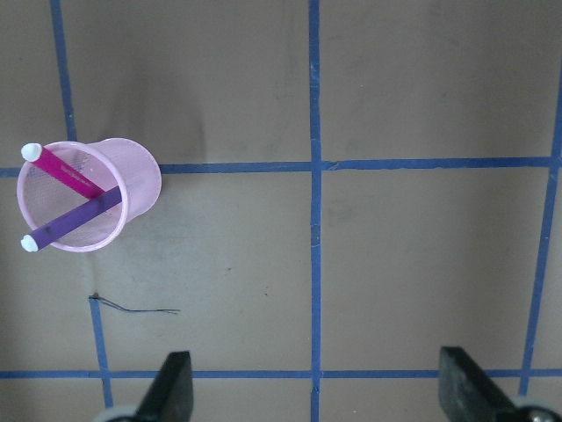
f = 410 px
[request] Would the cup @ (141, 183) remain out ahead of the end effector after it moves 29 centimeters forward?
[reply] No.
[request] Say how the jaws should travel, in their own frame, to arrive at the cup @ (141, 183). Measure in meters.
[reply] 0.139 meters left, 0.059 meters up and 0.215 meters forward.
